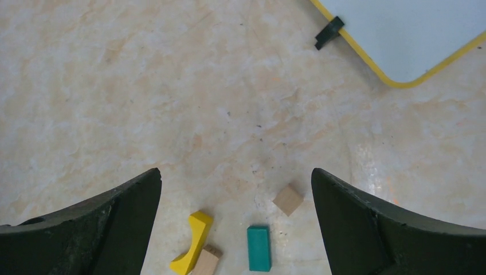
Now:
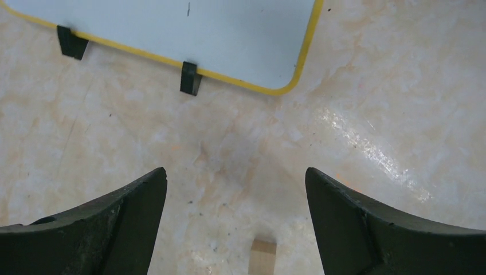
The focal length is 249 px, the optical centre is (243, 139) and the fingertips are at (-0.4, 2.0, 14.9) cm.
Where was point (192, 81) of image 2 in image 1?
[329, 37]
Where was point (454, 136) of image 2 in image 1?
out of view
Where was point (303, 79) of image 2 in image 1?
[414, 90]
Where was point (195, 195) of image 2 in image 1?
[266, 123]
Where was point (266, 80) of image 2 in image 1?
[391, 68]
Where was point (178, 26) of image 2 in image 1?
out of view
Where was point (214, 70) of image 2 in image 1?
[353, 37]
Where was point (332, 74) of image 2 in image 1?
[441, 100]
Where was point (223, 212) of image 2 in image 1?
[279, 149]
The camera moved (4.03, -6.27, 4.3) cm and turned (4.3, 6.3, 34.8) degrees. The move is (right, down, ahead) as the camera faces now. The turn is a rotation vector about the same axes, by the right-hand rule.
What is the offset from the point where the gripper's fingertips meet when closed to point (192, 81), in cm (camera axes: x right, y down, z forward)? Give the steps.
Same point in image 1: (329, 37)
Lens distortion: small
Corrected for the turn = (329, 37) rotated by (-4.3, -6.3, -34.8) degrees = (235, 38)
Shift in x = 235 - 192 = 43 px
Pixels from centre = 235 - 243 = -8 px
Depth = (focal length * move right - pixels from centre * move ahead) / shift = (249 * 4.03 - (-8) * 4.3) / 43 = (1003.47 - (-34.4)) / 43 = 1037.87 / 43 = 24.1 cm
Right of the camera = (x - centre x) * depth / focal length = (192 - 243) * 24.1 / 249 = -4.9 cm
Down from the camera = (y - centre y) * depth / focal length = (81 - 139) * 24.1 / 249 = -5.6 cm
Offset = (right, down, depth) - fingertips = (-4.9, -5.6, 24.1) - (-0.4, 2.0, 14.9) = (-4.5, -7.6, 9.2) cm
Would the fingertips close on that exact spot? no
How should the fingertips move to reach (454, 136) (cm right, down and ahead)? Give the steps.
Same point in image 1: out of view, so can't triangulate
Depth by eye ≈ 22.9 cm
Right of the camera ≈ 19.8 cm
Down from the camera ≈ -0.3 cm
Offset = (right, down, depth) - fingertips = (19.8, -0.3, 22.9) - (-0.4, 2.0, 14.9) = (20.2, -2.3, 8.0) cm
Would the fingertips close on that exact spot? no
